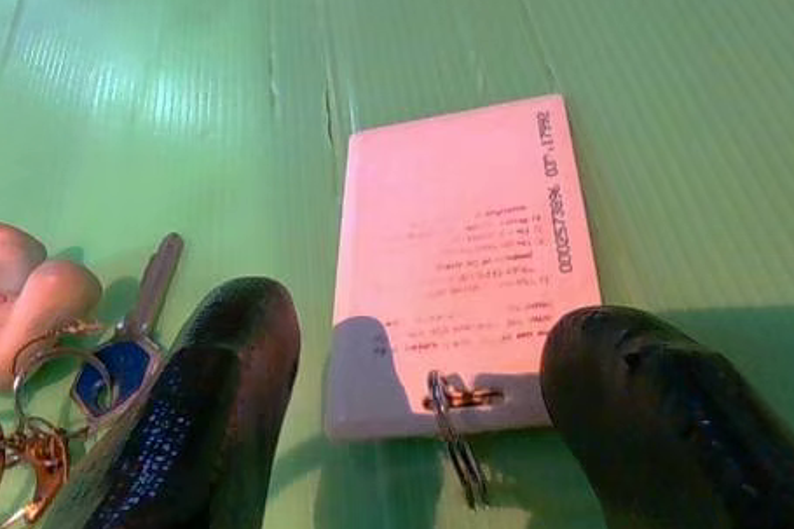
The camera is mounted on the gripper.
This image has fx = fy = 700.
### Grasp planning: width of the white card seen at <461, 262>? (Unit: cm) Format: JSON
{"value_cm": 5.0}

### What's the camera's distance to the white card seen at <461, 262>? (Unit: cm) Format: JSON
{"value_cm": 13.4}

